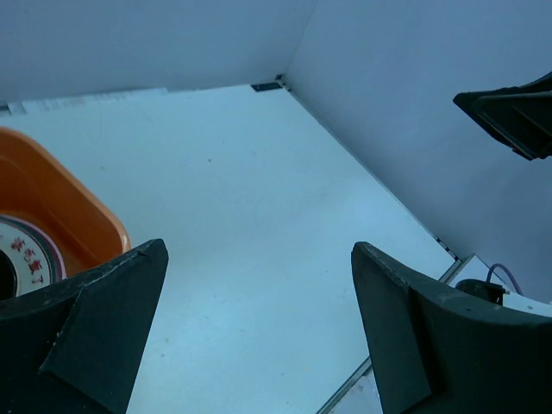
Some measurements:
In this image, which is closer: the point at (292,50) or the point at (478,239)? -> point at (478,239)
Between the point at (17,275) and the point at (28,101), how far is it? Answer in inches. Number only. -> 16.5
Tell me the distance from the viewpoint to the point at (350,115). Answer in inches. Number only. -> 37.2
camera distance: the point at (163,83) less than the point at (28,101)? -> No
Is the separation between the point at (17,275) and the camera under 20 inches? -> Yes
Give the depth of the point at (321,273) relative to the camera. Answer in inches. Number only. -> 25.0
